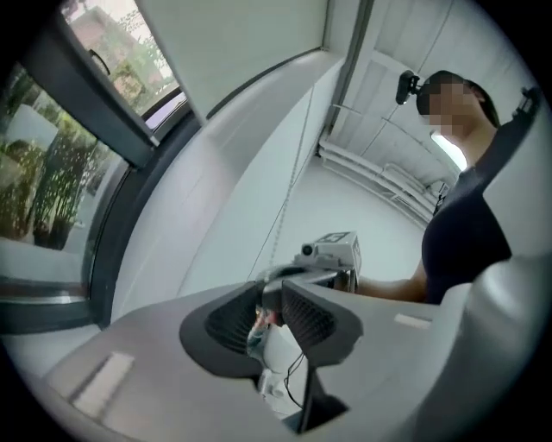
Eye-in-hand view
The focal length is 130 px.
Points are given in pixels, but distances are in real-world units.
<question>Quick check: how far is pixel column 330, row 116 from pixel column 252, row 249?</question>
<answer>1950 mm.</answer>
<question>i need the depth for pixel column 329, row 238</question>
<answer>210 mm.</answer>
<question>Pick the farther one: pixel column 348, row 220 or pixel column 162, row 153.</question>
<answer>Pixel column 348, row 220.</answer>
<question>Report the depth value at pixel column 252, row 249.</question>
<answer>717 mm.</answer>
<question>What depth would a depth sensor at the camera report for pixel column 258, row 113?</question>
<answer>315 mm.</answer>
